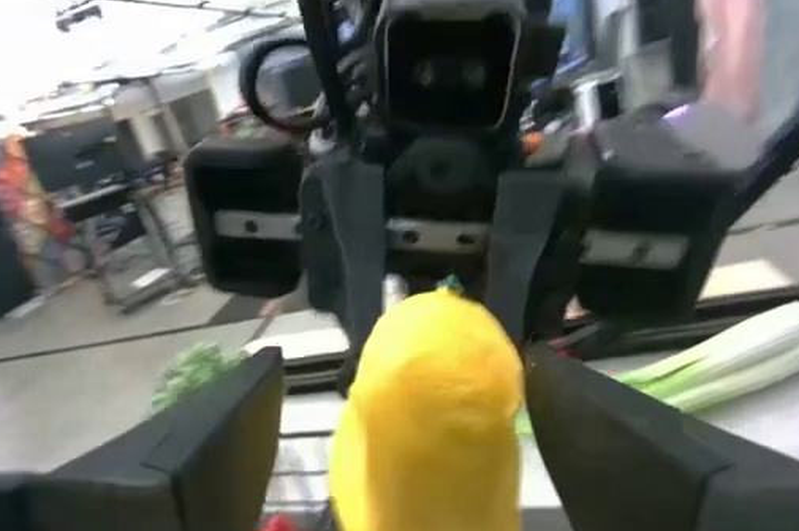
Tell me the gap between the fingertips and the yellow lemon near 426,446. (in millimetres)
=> 17 mm
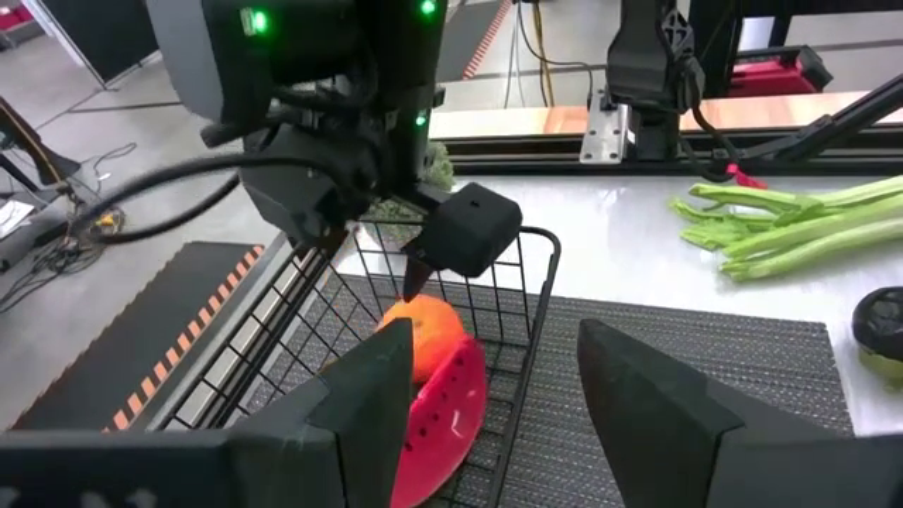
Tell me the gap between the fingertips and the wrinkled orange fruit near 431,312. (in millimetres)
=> 286 mm
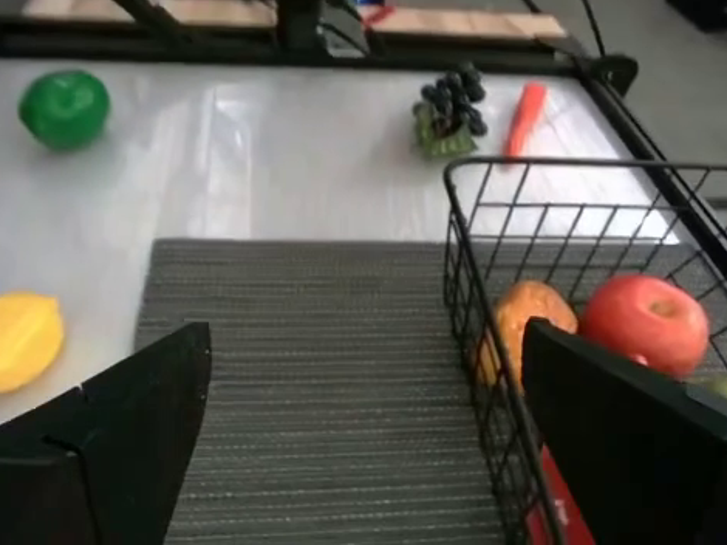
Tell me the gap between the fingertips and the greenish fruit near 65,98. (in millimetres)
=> 447 mm
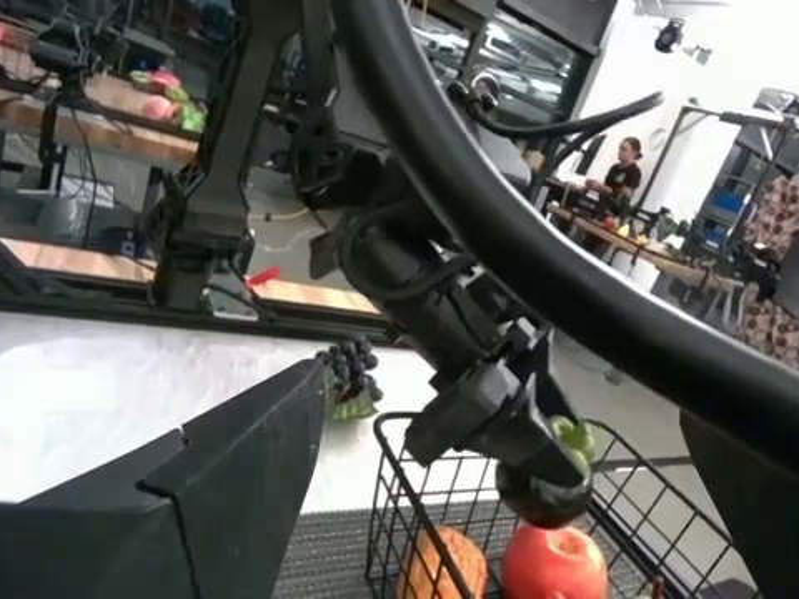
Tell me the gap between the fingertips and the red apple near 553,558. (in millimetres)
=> 317 mm
